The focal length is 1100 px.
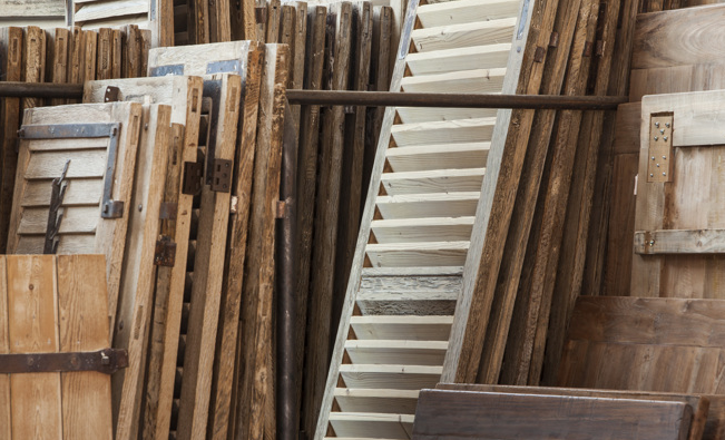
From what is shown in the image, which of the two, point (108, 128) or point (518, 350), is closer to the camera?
point (108, 128)

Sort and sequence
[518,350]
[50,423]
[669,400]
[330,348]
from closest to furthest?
[50,423], [669,400], [518,350], [330,348]

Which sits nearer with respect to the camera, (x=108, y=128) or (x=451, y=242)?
(x=108, y=128)

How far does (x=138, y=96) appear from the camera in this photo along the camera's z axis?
4.49 meters

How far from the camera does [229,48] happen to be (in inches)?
173

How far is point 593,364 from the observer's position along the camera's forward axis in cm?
519

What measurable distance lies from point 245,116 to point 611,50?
2262 millimetres

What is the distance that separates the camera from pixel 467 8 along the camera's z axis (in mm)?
6153

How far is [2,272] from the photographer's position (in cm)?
362

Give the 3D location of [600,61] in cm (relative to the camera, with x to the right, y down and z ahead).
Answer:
(123, -81, 562)

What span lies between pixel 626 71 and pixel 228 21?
6.73ft

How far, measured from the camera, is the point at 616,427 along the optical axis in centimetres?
426

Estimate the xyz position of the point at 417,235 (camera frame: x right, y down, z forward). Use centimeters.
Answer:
(30, 9, 598)

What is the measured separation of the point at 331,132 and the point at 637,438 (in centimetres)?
362

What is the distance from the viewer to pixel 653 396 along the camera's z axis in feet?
14.4

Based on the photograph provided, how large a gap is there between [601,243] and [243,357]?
2.10 meters

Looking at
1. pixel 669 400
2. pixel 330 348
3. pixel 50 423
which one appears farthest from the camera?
pixel 330 348

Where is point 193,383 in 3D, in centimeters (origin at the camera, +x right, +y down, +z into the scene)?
(-65, 63, 422)

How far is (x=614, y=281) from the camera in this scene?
18.0 ft

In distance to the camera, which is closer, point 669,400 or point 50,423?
point 50,423

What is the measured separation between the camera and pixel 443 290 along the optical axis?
5.73 m

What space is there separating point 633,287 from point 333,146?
2605mm

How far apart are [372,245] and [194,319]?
1.98 metres
